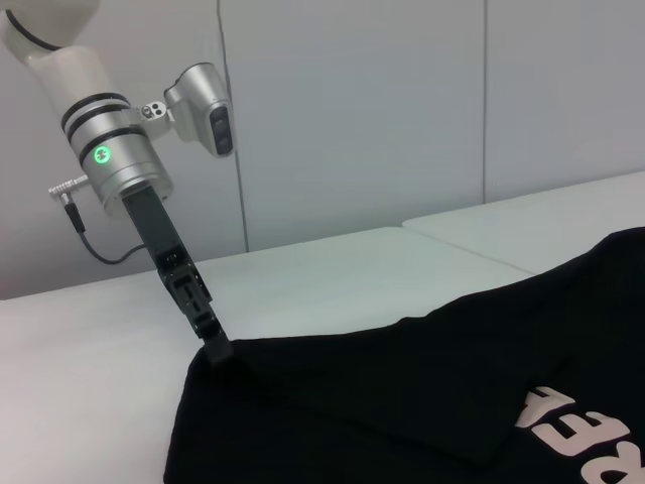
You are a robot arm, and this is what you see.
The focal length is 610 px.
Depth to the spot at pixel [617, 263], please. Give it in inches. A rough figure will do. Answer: 26 in.
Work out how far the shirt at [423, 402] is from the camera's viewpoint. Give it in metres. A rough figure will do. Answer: 0.42 m.
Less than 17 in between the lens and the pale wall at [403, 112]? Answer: No.
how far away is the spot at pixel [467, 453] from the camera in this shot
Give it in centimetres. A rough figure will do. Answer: 36 cm.
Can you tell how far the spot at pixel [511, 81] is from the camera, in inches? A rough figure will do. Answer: 38 in.
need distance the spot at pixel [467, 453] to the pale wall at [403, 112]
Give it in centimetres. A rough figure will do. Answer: 64 cm.
